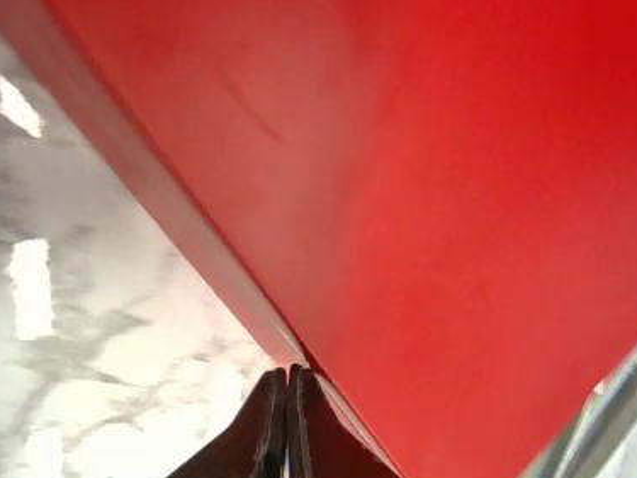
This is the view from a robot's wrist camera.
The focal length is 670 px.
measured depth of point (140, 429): 197 millimetres
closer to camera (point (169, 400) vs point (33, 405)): Point (33, 405)
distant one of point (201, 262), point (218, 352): Point (218, 352)
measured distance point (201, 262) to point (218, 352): 42 millimetres
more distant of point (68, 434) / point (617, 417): Point (617, 417)
